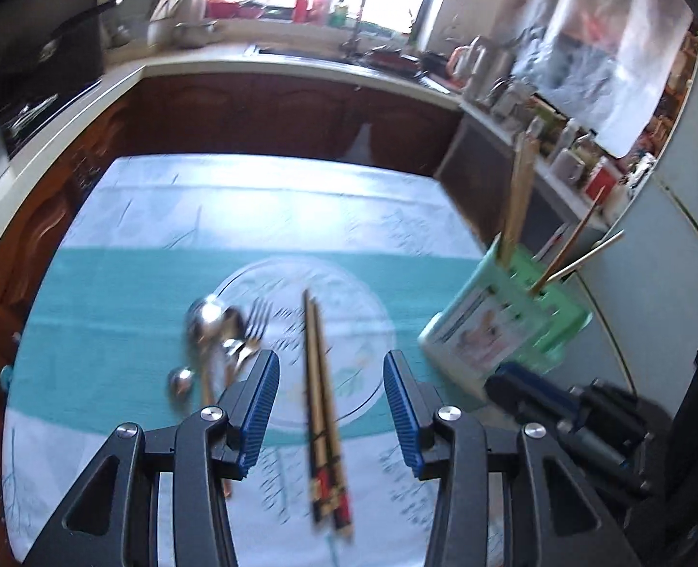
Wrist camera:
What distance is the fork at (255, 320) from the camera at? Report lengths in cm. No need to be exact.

approx. 29 centimeters

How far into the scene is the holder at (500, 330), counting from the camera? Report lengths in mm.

approx. 249 millimeters

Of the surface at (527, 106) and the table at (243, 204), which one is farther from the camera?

the surface at (527, 106)

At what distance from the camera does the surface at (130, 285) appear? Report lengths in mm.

approx. 264 millimeters

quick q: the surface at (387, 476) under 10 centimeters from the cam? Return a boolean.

false

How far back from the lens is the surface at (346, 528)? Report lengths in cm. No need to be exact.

approx. 18 centimeters

